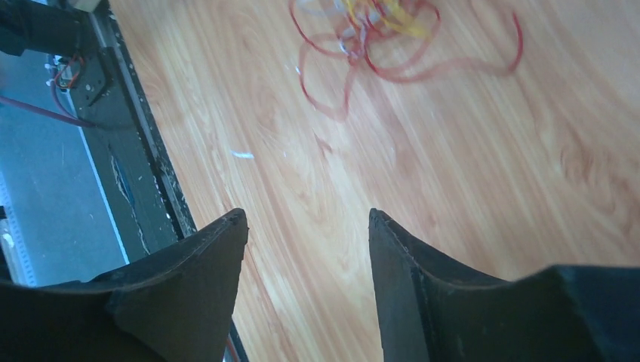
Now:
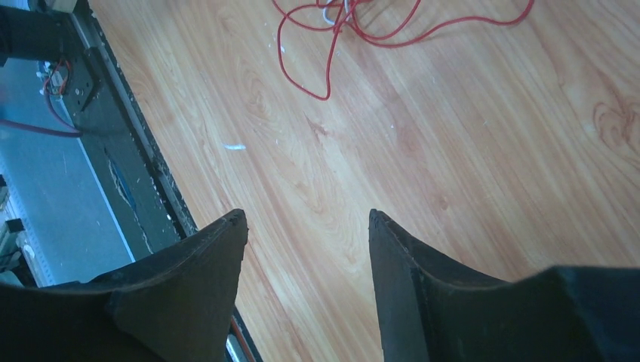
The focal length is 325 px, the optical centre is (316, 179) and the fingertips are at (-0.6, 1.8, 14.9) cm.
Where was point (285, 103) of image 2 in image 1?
[296, 120]
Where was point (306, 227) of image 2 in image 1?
[305, 234]
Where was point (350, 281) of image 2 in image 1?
[342, 287]
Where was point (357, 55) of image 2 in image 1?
[367, 85]
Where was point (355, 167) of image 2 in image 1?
[356, 183]
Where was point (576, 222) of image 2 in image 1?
[543, 246]
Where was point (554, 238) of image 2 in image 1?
[525, 259]
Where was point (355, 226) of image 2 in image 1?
[351, 236]
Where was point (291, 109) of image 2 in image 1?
[301, 126]
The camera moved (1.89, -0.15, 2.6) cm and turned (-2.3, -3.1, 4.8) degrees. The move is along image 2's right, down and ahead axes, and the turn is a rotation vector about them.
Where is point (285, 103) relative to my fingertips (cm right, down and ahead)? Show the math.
Same point in image 1: (296, 120)
Lens distortion: small
With the camera's turn undone = (296, 120) rotated by (2.3, 3.1, -4.8) degrees = (308, 108)
Disparity in x = 308 - 285 = 23 px
Pixels from centre = 308 - 316 = -8 px
Depth = (focal length * move right - pixels from centre * move ahead) / disparity = (325 * 1.89 - (-8) * 2.6) / 23 = (614.25 - (-20.8)) / 23 = 635.05 / 23 = 27.6 cm
Right of the camera = (x - centre x) * depth / focal length = (285 - 316) * 27.6 / 325 = -2.6 cm
Down from the camera = (y - centre y) * depth / focal length = (103 - 179) * 27.6 / 325 = -6.5 cm
From the fingertips = (right, down, depth) - fingertips = (-2.6, -6.5, 27.6) - (-0.6, 1.8, 14.9) = (-2.0, -8.3, 12.7) cm
Between the fingers? no
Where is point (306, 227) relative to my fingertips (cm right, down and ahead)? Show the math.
Same point in image 1: (305, 234)
Lens distortion: small
With the camera's turn undone = (305, 234) rotated by (2.3, 3.1, -4.8) degrees = (327, 221)
Disparity in x = 327 - 306 = 21 px
Pixels from centre = 327 - 316 = 11 px
Depth = (focal length * move right - pixels from centre * move ahead) / disparity = (325 * 1.89 - 11 * 2.6) / 21 = (614.25 - 28.6) / 21 = 585.65 / 21 = 27.9 cm
Right of the camera = (x - centre x) * depth / focal length = (306 - 316) * 27.9 / 325 = -0.9 cm
Down from the camera = (y - centre y) * depth / focal length = (227 - 179) * 27.9 / 325 = 4.1 cm
From the fingertips = (right, down, depth) - fingertips = (-0.9, 4.1, 27.9) - (-0.6, 1.8, 14.9) = (-0.3, 2.3, 13.0) cm
Between the fingers? no
